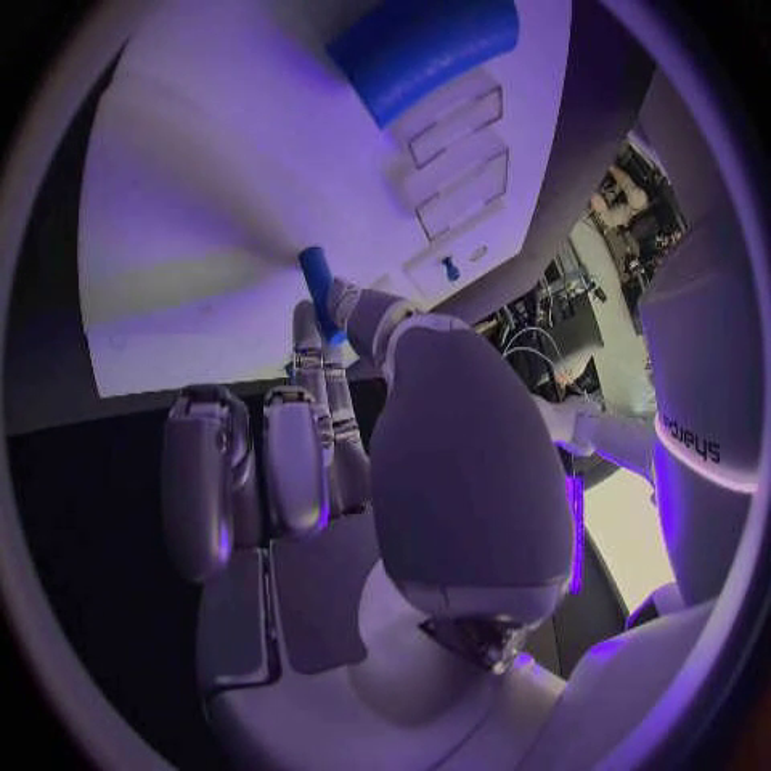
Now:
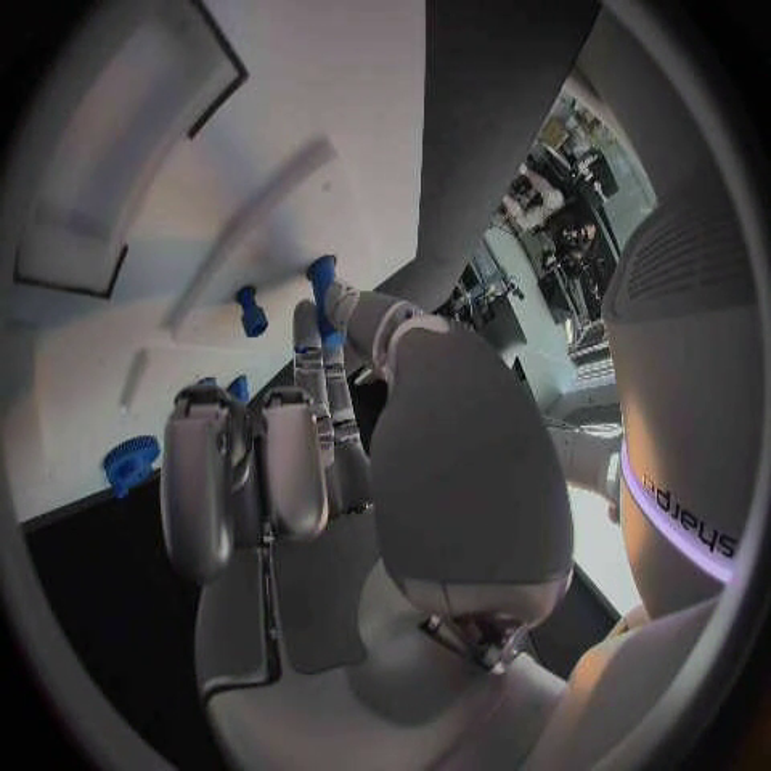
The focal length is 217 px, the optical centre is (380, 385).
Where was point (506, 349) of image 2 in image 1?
[583, 349]
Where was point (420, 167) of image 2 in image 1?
[532, 205]
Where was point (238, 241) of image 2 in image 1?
[458, 232]
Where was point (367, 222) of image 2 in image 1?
[502, 231]
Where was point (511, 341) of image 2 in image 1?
[588, 341]
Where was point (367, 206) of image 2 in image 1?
[505, 223]
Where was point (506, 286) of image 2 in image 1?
[587, 284]
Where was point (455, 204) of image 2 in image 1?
[547, 220]
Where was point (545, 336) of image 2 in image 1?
[623, 343]
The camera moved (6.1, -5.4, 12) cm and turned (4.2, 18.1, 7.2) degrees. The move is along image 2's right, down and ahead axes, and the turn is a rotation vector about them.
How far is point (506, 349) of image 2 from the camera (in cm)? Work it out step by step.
Same point in image 1: (583, 349)
Lens distortion: too large to triangulate
Depth by eye ≈ 137.6 cm
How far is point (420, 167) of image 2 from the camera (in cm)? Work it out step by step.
Same point in image 1: (532, 205)
Lens distortion: too large to triangulate
Depth by eye ≈ 10.9 cm
